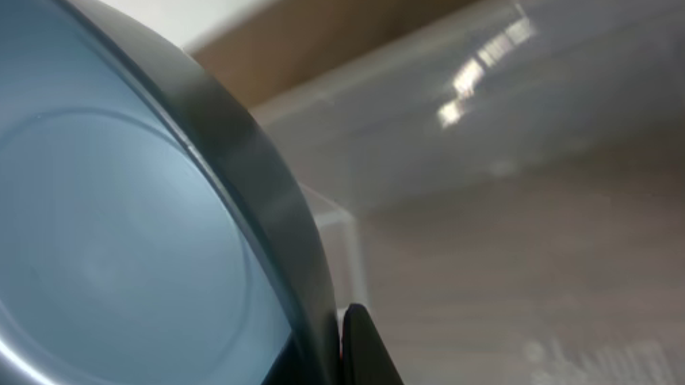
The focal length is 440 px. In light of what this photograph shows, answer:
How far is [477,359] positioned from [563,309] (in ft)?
0.179

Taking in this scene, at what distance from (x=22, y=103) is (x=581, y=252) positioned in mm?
251

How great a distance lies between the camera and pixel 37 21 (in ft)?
0.318

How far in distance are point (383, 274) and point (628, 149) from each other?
15.6cm

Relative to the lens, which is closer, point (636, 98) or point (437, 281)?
point (636, 98)

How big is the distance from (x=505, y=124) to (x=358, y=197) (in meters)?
0.100

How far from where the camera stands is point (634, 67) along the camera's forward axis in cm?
17.4

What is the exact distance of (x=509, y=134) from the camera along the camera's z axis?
0.706 feet

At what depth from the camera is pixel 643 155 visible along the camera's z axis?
229 millimetres

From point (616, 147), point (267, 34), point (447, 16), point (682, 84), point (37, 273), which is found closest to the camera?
point (37, 273)

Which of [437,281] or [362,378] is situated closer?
[362,378]

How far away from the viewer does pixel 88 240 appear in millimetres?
127

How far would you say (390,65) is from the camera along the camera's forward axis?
0.547 feet

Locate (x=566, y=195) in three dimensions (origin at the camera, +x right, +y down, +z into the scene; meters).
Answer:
(0.123, 0.002, 0.243)

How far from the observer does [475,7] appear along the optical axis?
0.301 m

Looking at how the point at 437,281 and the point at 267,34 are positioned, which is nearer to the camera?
the point at 437,281

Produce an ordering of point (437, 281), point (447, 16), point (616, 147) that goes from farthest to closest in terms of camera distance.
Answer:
point (447, 16) > point (437, 281) > point (616, 147)

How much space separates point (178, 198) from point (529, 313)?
7.98 inches

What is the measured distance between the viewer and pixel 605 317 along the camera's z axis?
225mm

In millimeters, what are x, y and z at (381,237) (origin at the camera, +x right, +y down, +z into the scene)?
(25, 30, 295)

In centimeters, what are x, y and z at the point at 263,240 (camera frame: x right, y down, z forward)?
(-1.2, 0.7, 6.5)

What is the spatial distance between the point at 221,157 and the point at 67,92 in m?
0.071

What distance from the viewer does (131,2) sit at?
0.368 m
